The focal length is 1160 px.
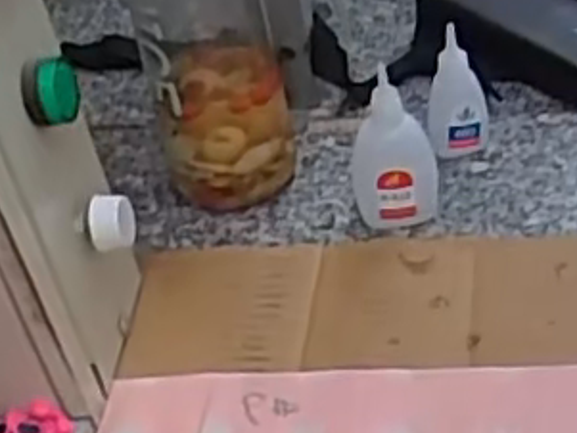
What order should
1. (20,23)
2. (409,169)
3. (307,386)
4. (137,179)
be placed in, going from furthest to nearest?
(137,179) → (409,169) → (307,386) → (20,23)

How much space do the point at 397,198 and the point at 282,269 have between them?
0.071 m

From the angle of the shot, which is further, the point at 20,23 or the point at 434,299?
the point at 434,299

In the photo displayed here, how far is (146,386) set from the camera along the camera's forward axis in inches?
21.77

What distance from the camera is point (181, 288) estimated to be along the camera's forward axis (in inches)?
23.77

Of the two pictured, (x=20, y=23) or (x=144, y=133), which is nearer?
(x=20, y=23)

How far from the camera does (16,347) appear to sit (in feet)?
1.629

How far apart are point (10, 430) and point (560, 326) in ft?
0.822

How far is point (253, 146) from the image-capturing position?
0.642m

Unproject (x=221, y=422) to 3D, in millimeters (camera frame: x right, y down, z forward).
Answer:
(-30, 92, 520)

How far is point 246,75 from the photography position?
643 mm

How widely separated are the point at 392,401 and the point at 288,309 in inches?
3.49

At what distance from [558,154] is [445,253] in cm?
10.5

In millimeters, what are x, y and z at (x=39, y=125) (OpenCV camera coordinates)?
(-102, -37, 490)

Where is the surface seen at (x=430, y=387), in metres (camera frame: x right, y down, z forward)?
(0.063, 0.077, 0.513)

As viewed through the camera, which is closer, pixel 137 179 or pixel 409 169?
pixel 409 169

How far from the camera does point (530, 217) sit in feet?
2.000

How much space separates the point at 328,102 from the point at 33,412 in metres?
0.302

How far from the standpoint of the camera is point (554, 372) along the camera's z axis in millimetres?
509

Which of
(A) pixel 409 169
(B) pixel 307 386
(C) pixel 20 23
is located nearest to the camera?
(C) pixel 20 23

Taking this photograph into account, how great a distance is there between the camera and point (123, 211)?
0.535m

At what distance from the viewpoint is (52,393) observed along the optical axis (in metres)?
0.511

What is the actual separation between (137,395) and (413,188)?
0.179 meters
